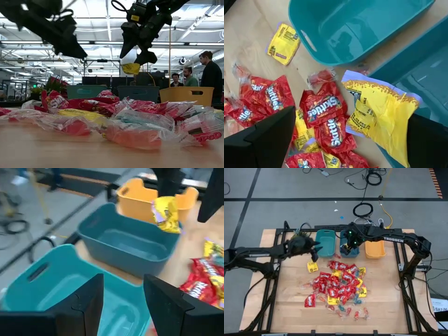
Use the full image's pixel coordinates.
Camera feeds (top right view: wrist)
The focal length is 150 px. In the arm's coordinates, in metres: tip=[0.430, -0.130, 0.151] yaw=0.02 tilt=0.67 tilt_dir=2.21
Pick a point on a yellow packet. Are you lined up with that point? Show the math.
Yellow packet: at (380, 119)
Spot straight below the gripper: (351, 111)
Gap right in the picture ≈ 0.025 m
Gap up in the picture ≈ -0.004 m
Picture right, in the arm's axes = (cos(yaw), sin(yaw)) = (cos(0.02), sin(0.02)) = (1.000, 0.020)
Picture up, in the arm's axes = (-sin(yaw), cos(yaw)) = (-0.020, 1.000)
Move = gap right * picture right + gap up * picture up = 0.025 * (1.000, 0.020) + (-0.004) * (-0.020, 1.000) = (0.025, -0.004) m
New position = tip + move = (0.430, -0.130) + (0.025, -0.004) = (0.455, -0.134) m
Length of the move = sqrt(0.025^2 + (-0.004)^2) = 0.025 m
Lined up (within 0.02 m)? 0.025 >= 0.02, so no
